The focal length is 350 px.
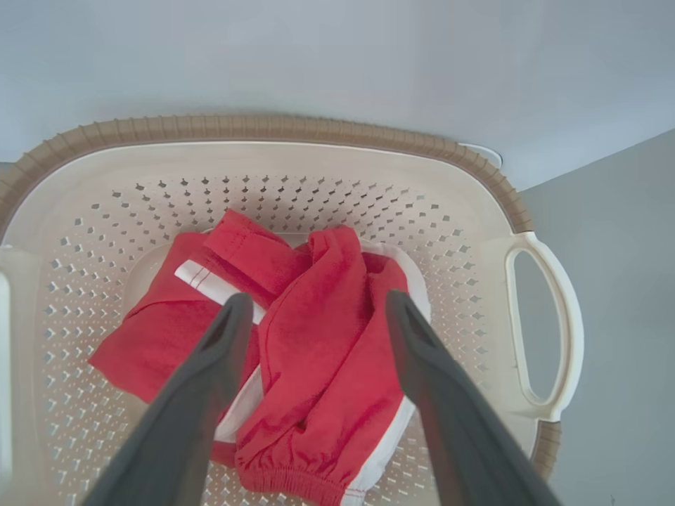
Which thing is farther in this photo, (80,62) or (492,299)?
(492,299)

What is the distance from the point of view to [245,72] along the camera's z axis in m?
0.14

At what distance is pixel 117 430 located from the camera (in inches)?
8.41

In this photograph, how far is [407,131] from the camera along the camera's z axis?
194 mm

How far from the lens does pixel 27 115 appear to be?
6.09 inches

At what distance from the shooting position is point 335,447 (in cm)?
19.4

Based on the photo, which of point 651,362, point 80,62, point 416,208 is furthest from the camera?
point 651,362

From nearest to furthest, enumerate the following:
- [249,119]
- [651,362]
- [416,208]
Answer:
[249,119]
[416,208]
[651,362]

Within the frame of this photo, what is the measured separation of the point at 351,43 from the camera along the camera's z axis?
0.12 metres

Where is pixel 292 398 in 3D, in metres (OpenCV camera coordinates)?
(-0.025, 0.083, 0.194)

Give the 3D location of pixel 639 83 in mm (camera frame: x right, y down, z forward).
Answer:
(141, -79, 159)

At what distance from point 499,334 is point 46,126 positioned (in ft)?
0.92

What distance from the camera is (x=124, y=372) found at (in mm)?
193

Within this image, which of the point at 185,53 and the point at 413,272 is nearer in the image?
the point at 185,53

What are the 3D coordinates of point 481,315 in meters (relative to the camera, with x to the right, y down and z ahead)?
(0.090, 0.039, 0.219)

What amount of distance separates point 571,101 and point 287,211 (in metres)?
0.17

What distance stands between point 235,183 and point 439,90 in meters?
0.12

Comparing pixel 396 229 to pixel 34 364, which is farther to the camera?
pixel 396 229

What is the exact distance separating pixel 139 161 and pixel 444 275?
0.656ft

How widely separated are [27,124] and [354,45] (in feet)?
0.57

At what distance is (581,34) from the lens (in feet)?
0.41

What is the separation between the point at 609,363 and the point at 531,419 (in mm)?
329

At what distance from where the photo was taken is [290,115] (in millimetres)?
171
